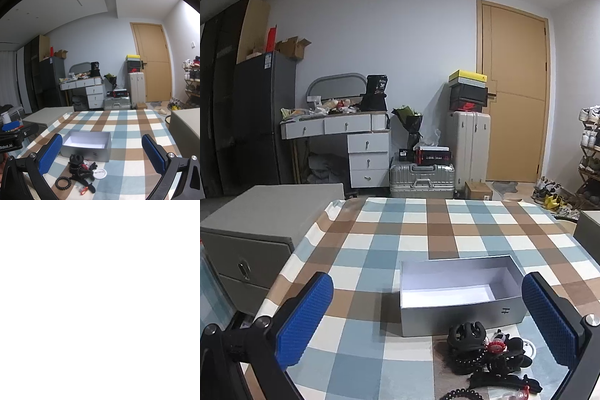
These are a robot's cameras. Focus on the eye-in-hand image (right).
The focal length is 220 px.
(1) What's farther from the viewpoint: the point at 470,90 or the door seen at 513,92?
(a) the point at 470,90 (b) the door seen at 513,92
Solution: b
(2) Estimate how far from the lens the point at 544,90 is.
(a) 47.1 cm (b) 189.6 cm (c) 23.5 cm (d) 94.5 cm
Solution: b
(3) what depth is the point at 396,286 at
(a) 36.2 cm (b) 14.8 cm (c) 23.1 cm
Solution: a
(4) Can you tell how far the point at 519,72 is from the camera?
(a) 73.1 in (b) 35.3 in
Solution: a
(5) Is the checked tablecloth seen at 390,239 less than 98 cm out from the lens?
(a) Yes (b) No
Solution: a
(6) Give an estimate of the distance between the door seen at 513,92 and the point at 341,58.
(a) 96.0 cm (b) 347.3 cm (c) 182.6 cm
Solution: c
